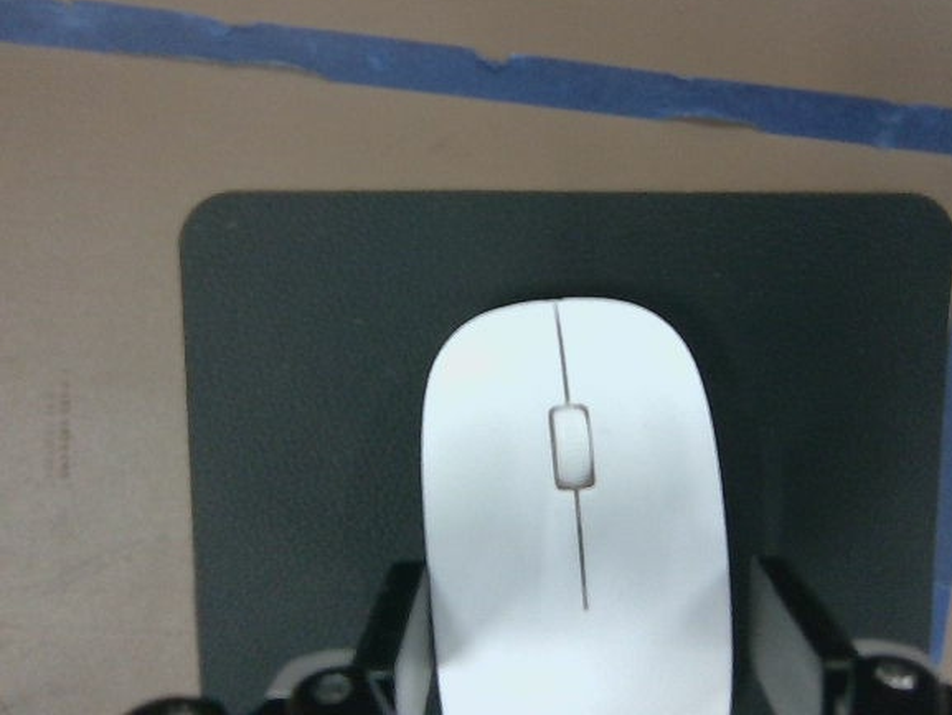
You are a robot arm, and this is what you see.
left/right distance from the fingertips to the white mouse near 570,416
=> Roughly 4 mm to the left for the white mouse near 570,416.
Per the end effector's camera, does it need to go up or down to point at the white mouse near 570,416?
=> Up, toward the white mouse near 570,416.
